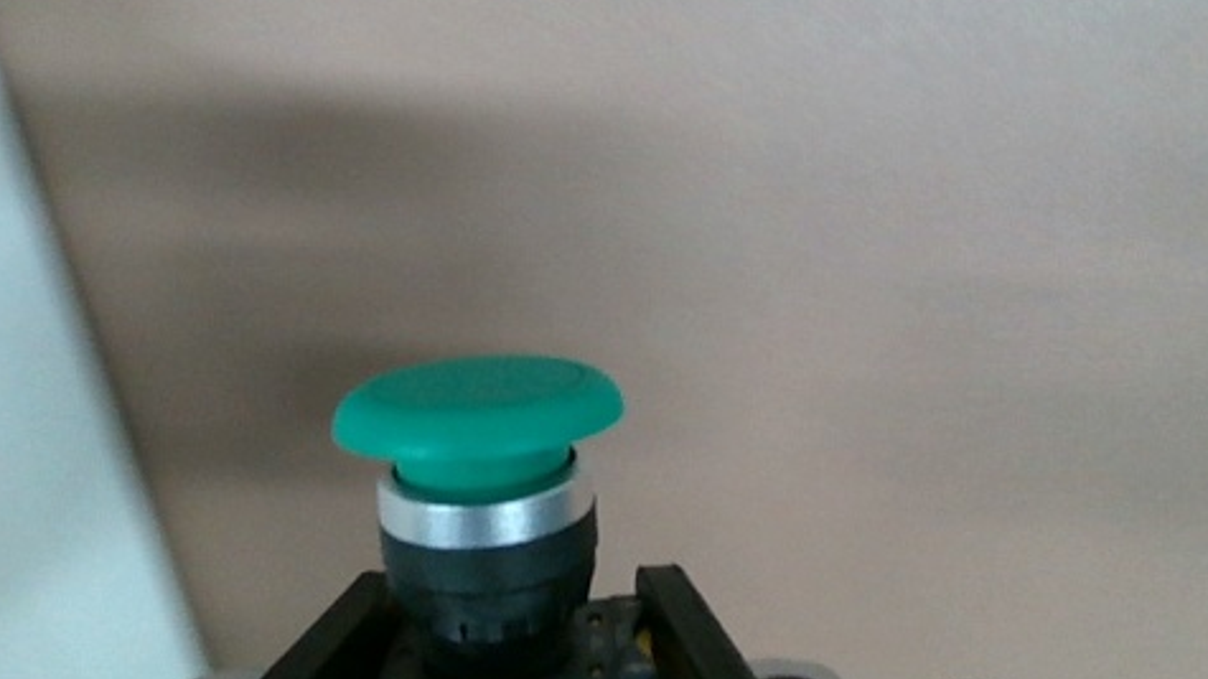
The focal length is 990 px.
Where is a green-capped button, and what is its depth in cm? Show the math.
Position in the image: (469, 425)
Endpoints: (334, 428), (604, 428)
Apparent size = 604 - 334 = 270 px
Physical size ~ 3.6 cm
Depth = focal length * physical size / apparent size = 990 * 3.6 / 270 = 13.2 cm
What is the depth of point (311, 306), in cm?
32.2
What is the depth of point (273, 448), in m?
0.336
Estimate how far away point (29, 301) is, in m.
0.311
